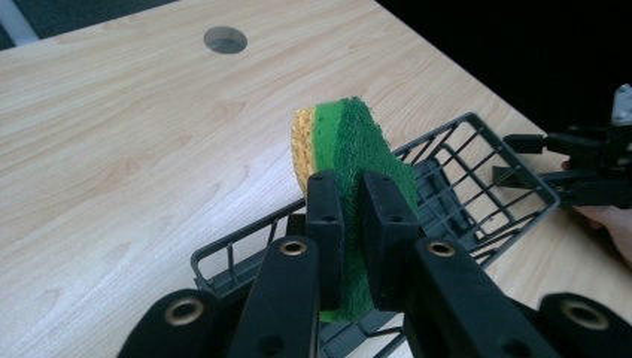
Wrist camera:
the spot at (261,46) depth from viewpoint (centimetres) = 38.8
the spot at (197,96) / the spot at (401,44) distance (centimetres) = 29.1
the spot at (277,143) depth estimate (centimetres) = 32.5
